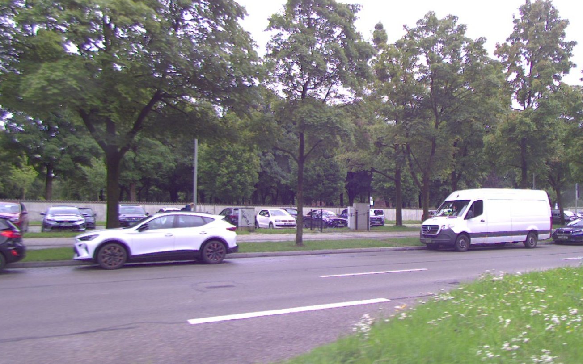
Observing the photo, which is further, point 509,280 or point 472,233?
point 472,233

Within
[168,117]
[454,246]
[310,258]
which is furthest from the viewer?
[454,246]

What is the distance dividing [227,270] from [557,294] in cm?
750

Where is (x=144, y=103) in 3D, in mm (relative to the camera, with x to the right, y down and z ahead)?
(-5516, -2843, 17646)

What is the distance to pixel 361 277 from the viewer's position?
9221 millimetres

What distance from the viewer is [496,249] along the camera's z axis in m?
16.4

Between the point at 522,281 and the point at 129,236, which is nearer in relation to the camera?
the point at 522,281

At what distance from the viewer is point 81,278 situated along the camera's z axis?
389 inches

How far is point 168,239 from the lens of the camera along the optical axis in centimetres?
1275

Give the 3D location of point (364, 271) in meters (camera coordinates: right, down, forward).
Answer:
(1.74, 2.04, 10.22)

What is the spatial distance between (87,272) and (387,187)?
50.0 m

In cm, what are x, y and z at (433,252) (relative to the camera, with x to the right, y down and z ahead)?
(511, 242, 1531)

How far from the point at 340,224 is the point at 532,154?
11997 millimetres

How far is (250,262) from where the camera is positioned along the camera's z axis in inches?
498

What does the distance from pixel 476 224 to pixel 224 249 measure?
10596mm

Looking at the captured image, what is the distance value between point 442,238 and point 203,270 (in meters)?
10.4

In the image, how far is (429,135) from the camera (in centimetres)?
1981

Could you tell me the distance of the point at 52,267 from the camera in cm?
1242

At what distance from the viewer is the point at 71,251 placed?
48.0ft

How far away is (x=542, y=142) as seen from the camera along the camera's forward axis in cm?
2217

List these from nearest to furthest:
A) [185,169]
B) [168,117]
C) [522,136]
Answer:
1. [168,117]
2. [522,136]
3. [185,169]

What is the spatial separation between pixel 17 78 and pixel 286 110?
30.9 feet

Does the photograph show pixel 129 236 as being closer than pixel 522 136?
Yes
